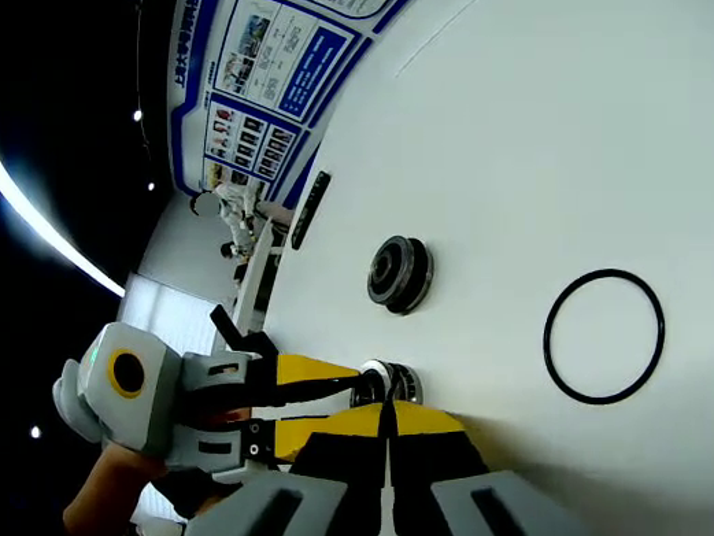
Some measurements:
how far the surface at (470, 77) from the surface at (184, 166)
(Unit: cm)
440.1 cm
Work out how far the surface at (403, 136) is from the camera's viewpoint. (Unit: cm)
26.8 cm
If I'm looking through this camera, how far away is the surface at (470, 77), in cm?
18.5 cm
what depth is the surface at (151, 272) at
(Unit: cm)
368.6 cm
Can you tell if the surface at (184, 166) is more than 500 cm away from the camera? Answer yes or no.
no
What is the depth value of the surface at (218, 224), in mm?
4261 mm
